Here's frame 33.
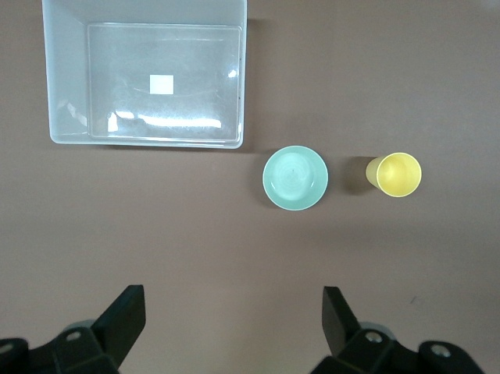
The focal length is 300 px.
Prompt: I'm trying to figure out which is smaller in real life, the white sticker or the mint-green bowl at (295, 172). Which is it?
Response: the white sticker

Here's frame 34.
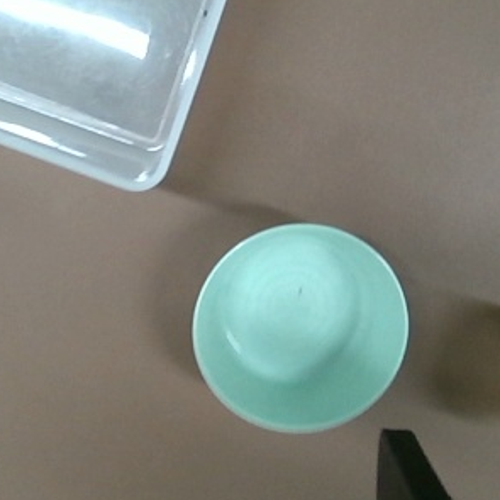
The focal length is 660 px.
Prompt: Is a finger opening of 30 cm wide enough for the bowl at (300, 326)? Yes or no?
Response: yes

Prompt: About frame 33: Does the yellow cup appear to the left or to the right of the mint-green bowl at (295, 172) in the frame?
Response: right

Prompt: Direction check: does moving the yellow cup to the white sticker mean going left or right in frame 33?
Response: left

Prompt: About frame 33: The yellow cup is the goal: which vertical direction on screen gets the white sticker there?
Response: down

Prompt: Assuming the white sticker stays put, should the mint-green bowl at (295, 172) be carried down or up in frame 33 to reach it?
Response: up

